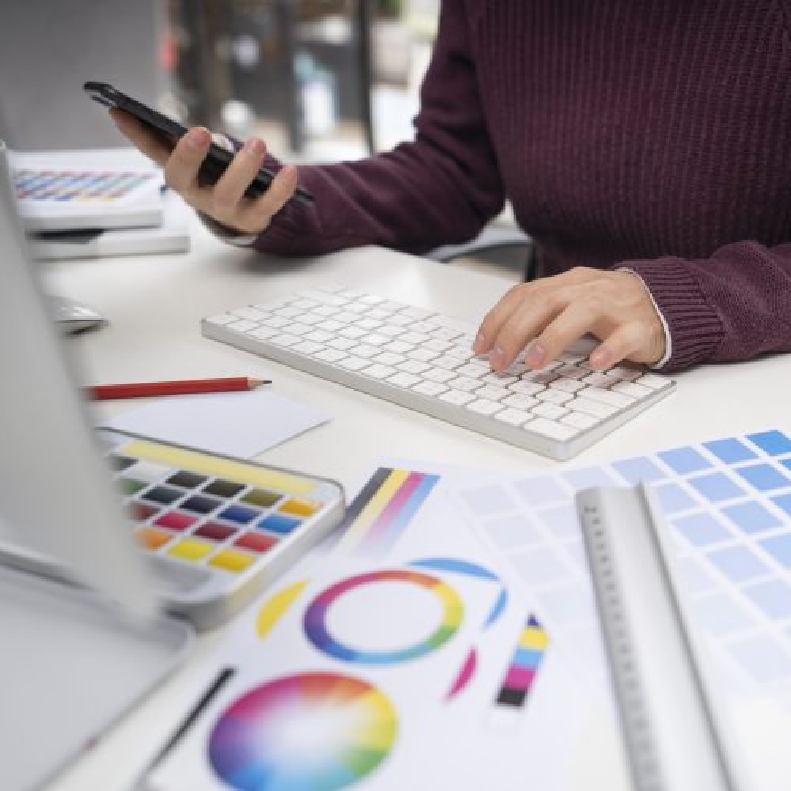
<question>Estimate depth: the color swatch card near (728, 554). A rough figure will do. Spell it out.</question>
<answer>Five hundred thirty millimetres.</answer>
<question>Estimate depth: the paint palette tin. A rough figure will do. Spell it out.</question>
<answer>Five hundred thirty-seven millimetres.</answer>
<question>Estimate depth: the white keyboard. A rough figure will do. Spell it out.</question>
<answer>Six hundred eighty-two millimetres.</answer>
